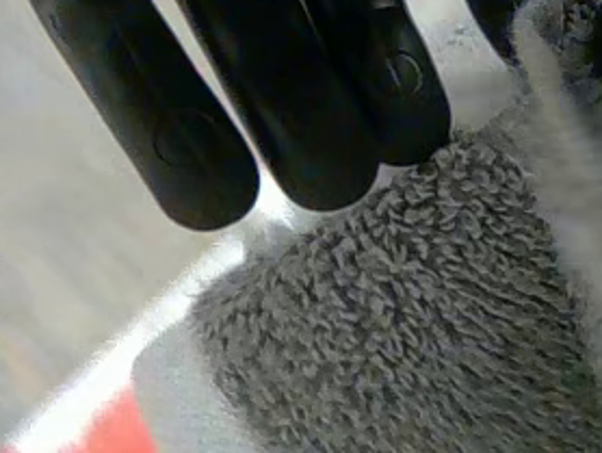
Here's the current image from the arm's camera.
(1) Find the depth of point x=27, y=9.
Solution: 51.9 cm
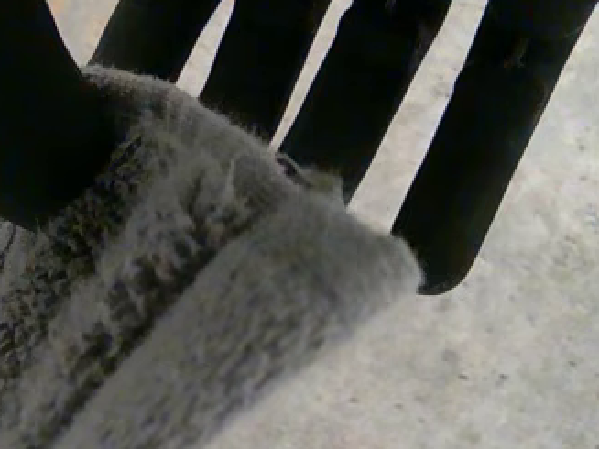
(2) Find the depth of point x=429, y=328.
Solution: 66.1 cm
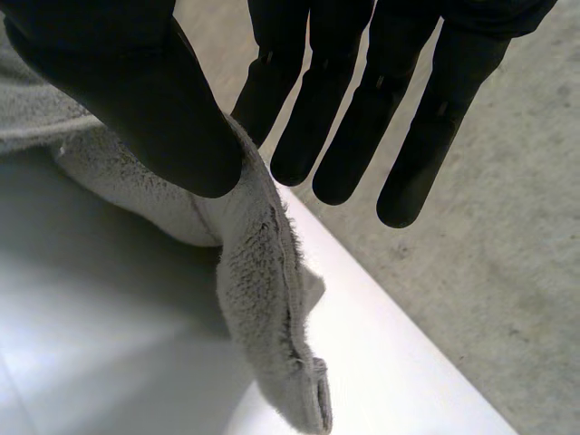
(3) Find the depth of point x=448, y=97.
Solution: 11.7 cm
